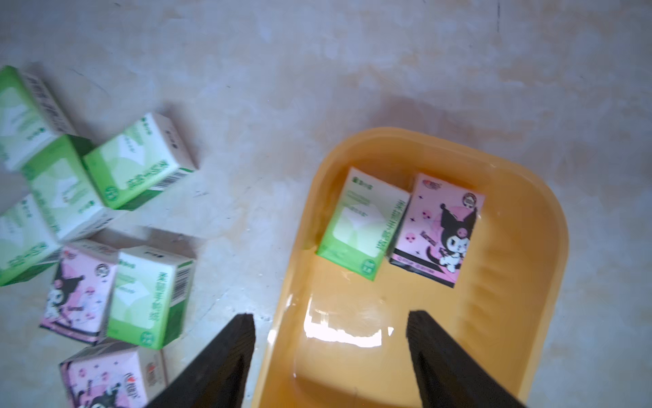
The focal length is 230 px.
Q: Give me the range from the camera to the yellow-orange storage box @ (494, 318). I need it in meters. Round it. Leave out the unit.
A: 0.18
Q: Where does the yellow-orange storage box @ (494, 318) sit laterally compared with the fingertips? I need it in meters. Round it. Leave out the unit. Use signs: + is right.
A: +0.13
